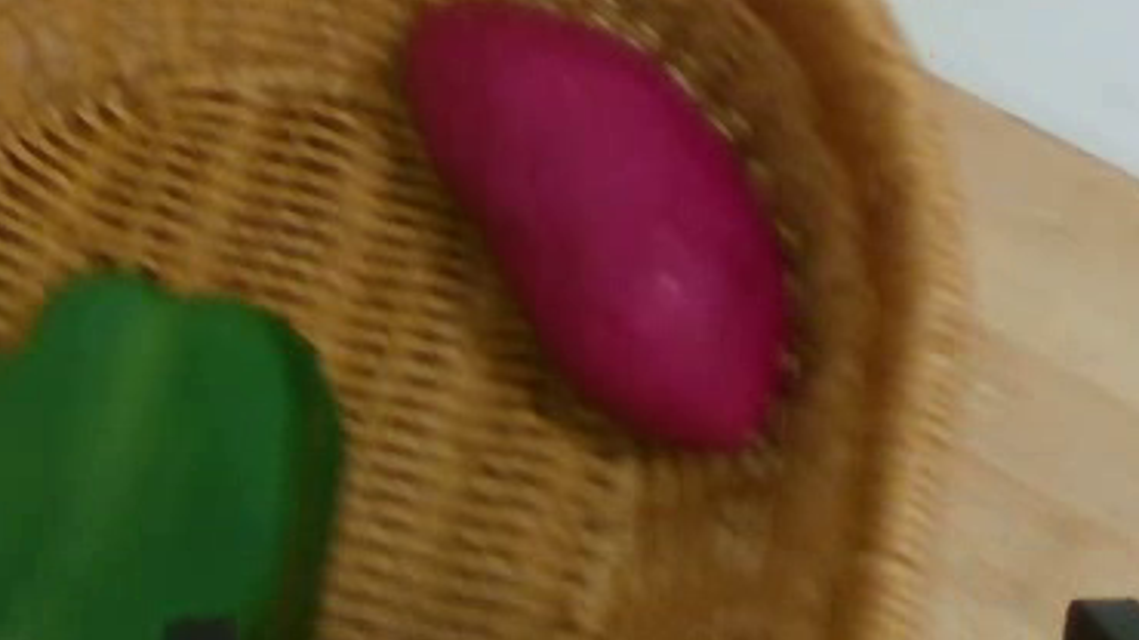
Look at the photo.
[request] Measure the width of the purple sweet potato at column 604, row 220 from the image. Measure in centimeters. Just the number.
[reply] 4.7
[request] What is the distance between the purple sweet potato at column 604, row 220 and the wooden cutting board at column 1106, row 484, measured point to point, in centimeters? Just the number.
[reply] 11.1
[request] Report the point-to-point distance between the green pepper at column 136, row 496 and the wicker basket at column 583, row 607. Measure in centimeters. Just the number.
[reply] 9.5
